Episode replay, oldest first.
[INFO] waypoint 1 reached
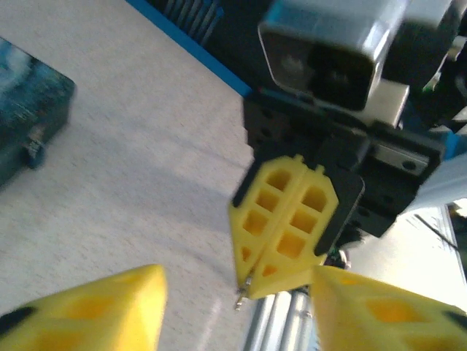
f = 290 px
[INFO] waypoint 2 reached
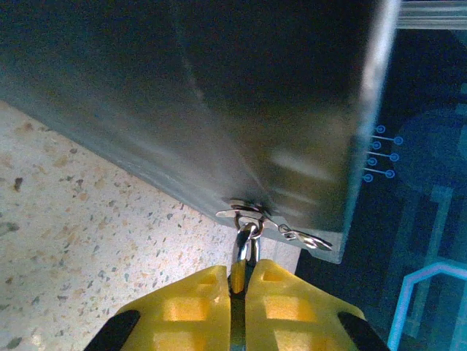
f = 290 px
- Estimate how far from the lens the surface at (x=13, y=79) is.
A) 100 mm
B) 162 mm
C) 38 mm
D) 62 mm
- D) 62 mm
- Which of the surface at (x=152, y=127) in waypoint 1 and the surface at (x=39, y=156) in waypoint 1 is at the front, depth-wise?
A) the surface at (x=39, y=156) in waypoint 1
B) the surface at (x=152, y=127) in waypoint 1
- A) the surface at (x=39, y=156) in waypoint 1
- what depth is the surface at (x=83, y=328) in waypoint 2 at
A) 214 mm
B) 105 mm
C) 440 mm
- B) 105 mm
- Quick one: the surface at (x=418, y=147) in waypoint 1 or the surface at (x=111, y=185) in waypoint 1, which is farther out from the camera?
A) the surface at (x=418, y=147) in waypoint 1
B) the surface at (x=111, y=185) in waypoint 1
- B) the surface at (x=111, y=185) in waypoint 1
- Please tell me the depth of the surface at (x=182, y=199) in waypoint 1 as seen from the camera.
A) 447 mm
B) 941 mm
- A) 447 mm
